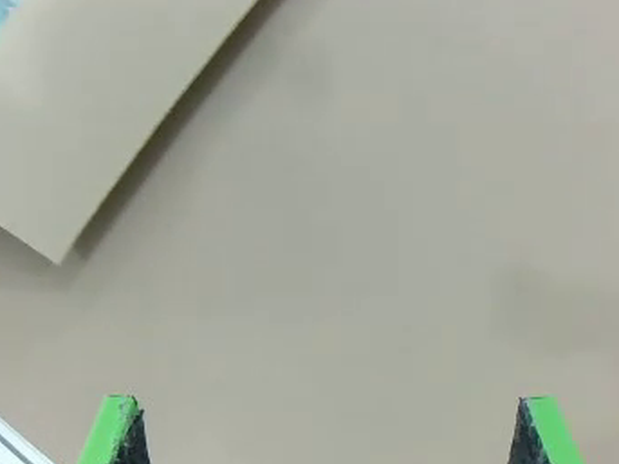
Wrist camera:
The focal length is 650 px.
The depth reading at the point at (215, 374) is 43.0 centimetres.
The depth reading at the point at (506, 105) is 43.8 centimetres.
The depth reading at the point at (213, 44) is 43.0 centimetres.
